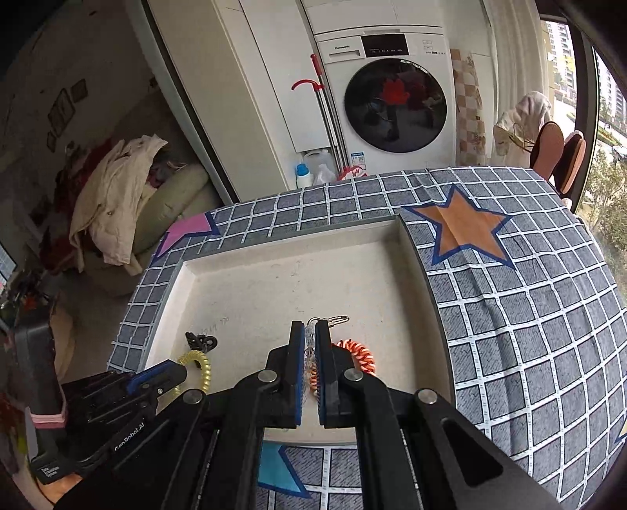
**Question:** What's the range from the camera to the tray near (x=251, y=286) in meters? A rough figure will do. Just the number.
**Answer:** 0.28

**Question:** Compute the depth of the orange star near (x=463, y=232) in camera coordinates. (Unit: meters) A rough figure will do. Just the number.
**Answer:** 0.24

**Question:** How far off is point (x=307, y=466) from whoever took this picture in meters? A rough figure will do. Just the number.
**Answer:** 0.14

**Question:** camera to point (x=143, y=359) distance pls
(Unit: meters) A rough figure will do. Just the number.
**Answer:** 0.21

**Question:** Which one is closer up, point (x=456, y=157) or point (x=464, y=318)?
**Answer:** point (x=464, y=318)

